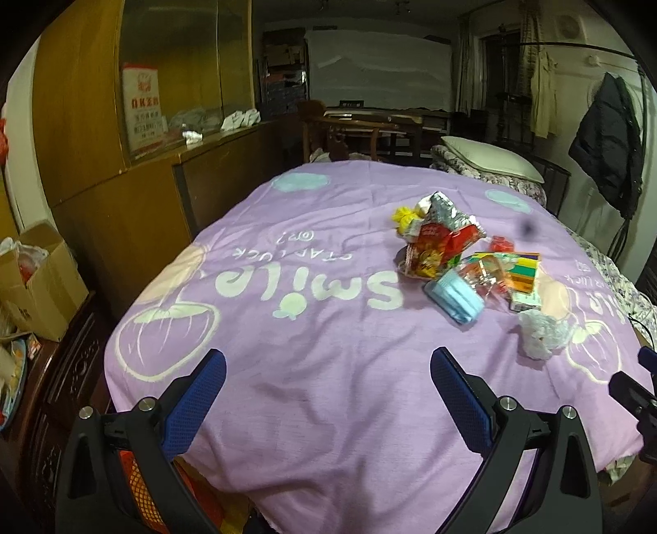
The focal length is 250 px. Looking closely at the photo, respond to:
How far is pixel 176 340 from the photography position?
0.818 ft

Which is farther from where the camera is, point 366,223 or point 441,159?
point 441,159

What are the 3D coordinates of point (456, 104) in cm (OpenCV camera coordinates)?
(157.7, -217.2, 229.6)

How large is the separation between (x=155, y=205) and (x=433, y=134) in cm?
346.5

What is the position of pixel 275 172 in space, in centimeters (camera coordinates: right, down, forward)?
(-26.9, -53.1, 116.2)

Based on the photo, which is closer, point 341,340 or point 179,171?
point 341,340

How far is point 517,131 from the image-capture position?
4.833 feet

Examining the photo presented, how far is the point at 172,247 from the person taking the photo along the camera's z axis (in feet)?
1.586

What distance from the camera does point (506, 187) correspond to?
0.674m

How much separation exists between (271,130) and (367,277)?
109.8cm

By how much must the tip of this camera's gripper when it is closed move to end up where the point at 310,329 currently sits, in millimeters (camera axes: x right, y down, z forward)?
(-20, 18, 135)

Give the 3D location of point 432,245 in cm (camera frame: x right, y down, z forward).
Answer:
(11.6, -3.8, 26.8)

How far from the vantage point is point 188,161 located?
0.407m

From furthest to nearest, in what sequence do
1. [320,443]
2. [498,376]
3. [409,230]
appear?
[409,230]
[498,376]
[320,443]

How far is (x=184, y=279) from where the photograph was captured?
0.332 metres

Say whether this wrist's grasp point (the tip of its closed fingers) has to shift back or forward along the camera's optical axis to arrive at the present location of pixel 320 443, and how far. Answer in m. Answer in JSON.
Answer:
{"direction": "forward", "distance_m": 0.041}

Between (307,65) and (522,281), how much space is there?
11.528 ft

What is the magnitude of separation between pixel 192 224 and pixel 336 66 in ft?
10.582

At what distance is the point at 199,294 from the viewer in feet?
0.997

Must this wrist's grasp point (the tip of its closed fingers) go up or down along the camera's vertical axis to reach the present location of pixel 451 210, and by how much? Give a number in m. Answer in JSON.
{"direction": "up", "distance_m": 0.109}

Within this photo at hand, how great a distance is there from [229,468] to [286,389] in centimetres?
9.4

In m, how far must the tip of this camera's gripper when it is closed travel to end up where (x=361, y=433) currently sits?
0.103

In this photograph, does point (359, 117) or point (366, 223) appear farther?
point (359, 117)

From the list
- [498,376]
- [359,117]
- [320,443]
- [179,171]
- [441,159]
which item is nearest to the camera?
[320,443]

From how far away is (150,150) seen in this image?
0.438 m

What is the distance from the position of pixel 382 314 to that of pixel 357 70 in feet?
11.222

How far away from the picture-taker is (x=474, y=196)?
0.574 metres
